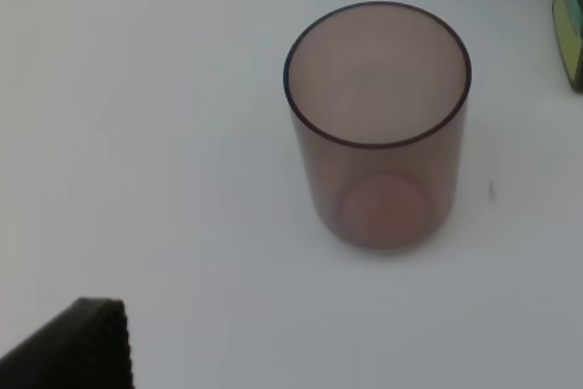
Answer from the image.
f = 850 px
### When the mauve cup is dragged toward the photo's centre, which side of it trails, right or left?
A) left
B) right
B

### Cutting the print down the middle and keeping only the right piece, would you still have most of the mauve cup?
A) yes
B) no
A

